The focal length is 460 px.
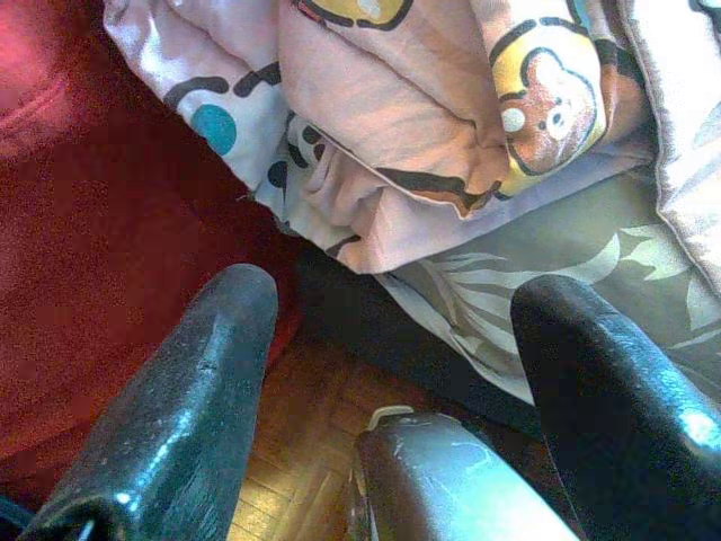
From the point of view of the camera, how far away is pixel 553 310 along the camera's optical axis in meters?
0.087

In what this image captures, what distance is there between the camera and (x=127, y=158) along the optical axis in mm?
318

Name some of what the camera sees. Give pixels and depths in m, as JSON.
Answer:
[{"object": "wooden floor", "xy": [305, 440], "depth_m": 0.578}]

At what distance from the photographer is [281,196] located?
323 millimetres

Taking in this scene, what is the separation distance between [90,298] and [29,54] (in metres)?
0.184

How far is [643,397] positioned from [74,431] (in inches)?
17.65

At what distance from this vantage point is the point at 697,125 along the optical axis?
0.214 m

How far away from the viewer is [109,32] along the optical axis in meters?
0.245

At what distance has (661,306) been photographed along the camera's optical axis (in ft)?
0.864

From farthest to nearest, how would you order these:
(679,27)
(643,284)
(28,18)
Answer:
(643,284), (28,18), (679,27)

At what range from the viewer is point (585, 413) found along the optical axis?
0.075m

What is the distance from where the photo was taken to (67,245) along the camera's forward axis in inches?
12.23

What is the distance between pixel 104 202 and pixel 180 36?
0.136 metres

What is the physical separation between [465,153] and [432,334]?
0.240 meters

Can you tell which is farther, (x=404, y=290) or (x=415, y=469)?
(x=404, y=290)

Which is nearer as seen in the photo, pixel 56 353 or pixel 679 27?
pixel 679 27

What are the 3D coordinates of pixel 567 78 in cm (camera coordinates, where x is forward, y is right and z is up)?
(17.9, 8.3, 7.6)

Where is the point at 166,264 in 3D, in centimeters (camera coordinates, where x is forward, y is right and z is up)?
(41.1, -17.3, 0.4)
